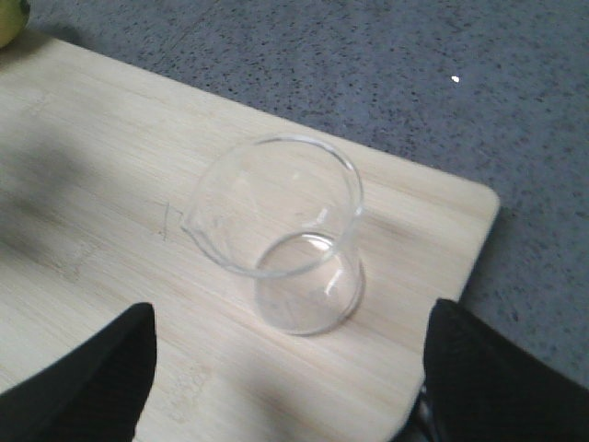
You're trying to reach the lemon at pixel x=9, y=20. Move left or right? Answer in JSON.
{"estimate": "left"}
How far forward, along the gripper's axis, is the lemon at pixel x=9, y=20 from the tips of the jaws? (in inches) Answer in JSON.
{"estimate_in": 7.6}
